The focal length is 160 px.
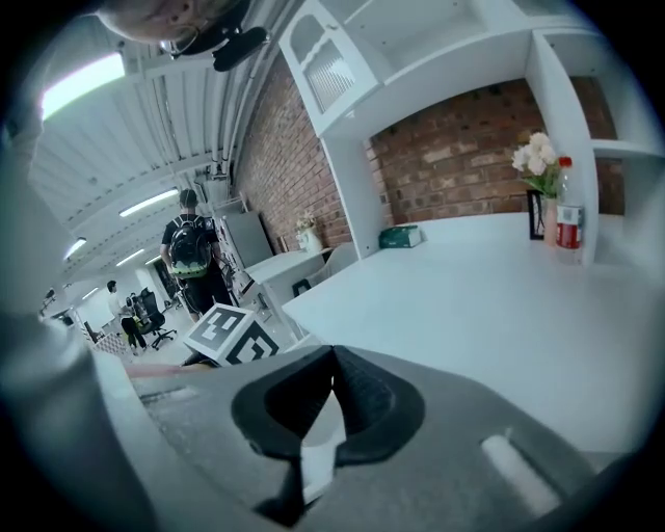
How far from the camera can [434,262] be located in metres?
0.412

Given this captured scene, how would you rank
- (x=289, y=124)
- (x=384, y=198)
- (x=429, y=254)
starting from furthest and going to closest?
(x=289, y=124)
(x=384, y=198)
(x=429, y=254)

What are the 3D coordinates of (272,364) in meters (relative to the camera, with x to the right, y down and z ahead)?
(-0.032, 0.052, 0.073)

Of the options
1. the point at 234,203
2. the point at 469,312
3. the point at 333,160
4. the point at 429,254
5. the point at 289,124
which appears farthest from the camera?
the point at 234,203

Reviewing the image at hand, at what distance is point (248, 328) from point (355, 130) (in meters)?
0.747

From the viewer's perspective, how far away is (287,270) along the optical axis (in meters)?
1.080

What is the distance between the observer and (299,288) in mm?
1096

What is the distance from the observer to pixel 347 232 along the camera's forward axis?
3.619 feet

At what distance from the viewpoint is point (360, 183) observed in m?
0.629

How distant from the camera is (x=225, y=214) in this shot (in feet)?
8.621

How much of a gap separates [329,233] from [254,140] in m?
1.667

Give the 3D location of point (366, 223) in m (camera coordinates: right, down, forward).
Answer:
(0.148, -0.186, 0.660)

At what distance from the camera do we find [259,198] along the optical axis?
217.1cm

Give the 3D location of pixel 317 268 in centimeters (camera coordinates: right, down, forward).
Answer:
(-11.5, 1.5, 122.4)

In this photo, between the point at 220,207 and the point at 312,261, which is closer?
the point at 312,261

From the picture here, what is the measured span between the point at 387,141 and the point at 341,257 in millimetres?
717

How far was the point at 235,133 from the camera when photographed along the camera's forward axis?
1491 mm

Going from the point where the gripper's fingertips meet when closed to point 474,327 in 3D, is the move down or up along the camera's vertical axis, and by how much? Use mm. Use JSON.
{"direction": "down", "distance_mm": 37}

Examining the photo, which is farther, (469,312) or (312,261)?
(312,261)

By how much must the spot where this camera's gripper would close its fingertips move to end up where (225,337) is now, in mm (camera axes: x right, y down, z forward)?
(-99, 17, 25)

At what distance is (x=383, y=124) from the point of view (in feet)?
1.634

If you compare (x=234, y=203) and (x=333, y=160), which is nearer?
(x=333, y=160)

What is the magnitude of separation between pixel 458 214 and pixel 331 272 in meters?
0.825

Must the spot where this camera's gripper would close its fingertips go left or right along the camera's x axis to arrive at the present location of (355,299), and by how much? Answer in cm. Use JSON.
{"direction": "right", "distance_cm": 6.4}

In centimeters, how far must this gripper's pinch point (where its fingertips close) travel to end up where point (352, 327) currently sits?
19.0

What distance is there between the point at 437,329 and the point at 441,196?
2.023ft

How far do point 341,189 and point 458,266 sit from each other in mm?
473
